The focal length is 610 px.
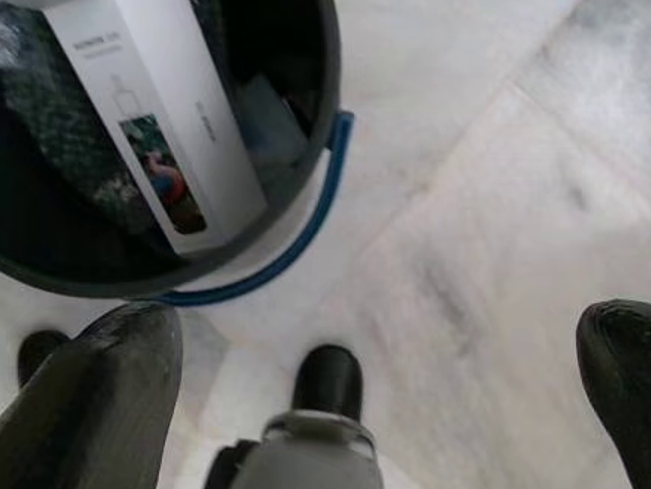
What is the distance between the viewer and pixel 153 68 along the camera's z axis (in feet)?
1.530

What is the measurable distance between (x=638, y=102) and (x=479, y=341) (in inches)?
11.49

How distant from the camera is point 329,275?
626mm

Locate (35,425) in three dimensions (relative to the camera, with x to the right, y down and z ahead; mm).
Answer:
(-30, 19, 60)

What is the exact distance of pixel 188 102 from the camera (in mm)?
492

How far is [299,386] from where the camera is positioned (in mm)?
608

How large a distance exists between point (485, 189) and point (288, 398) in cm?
29.4

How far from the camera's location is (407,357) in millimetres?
613

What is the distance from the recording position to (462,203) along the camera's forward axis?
2.068ft

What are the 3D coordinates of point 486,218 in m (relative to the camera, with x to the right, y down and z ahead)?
(0.163, -0.025, 0.628)

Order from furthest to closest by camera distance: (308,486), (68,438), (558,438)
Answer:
(558,438), (308,486), (68,438)

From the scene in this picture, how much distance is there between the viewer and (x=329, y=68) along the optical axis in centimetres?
35.8

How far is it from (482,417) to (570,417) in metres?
0.086

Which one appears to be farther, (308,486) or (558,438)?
(558,438)

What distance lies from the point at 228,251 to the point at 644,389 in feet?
0.958

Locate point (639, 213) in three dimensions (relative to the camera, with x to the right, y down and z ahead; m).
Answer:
(0.314, -0.029, 0.623)

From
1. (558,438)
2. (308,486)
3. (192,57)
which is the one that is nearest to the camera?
(308,486)

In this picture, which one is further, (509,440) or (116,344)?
(509,440)

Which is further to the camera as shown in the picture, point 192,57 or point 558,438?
point 558,438

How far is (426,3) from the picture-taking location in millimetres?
655

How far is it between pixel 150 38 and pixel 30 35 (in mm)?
85

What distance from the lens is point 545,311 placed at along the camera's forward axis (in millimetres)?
614

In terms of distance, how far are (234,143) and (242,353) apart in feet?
0.725
